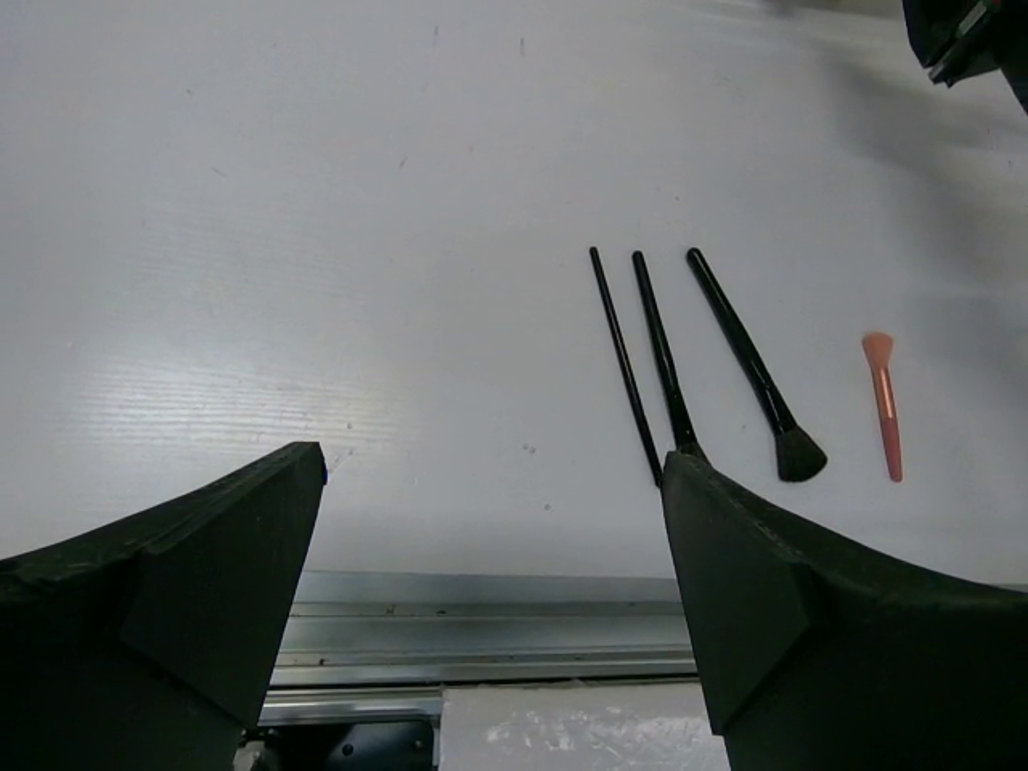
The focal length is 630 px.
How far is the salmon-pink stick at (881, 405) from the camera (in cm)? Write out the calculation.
Physical size ≈ 10.6 cm
Opposite edges: (876, 332), (887, 467)
Apparent size = √((887 - 876)² + (467 - 332)²) = 135 px
Distance from the camera = focal length · physical size / apparent size = 630 · 10.6 / 135 = 49.5 cm
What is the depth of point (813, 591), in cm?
7.5
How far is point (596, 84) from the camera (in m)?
0.472
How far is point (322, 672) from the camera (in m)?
0.389
